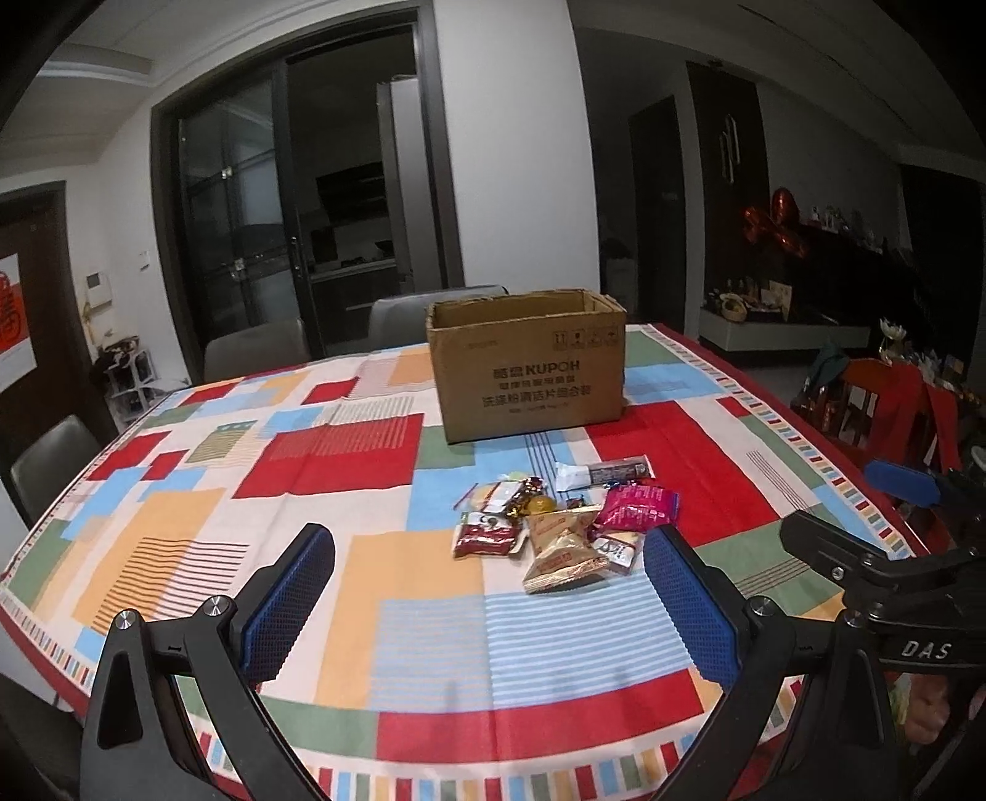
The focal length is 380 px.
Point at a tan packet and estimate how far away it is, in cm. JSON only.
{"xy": [564, 549], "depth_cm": 27.1}
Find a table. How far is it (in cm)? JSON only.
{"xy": [185, 493], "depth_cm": 42.4}
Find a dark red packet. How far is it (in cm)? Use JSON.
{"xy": [484, 535], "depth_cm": 31.6}
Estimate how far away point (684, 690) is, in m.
0.179
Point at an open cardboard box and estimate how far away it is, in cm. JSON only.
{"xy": [527, 367], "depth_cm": 43.4}
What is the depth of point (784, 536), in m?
0.116
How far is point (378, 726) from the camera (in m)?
0.181
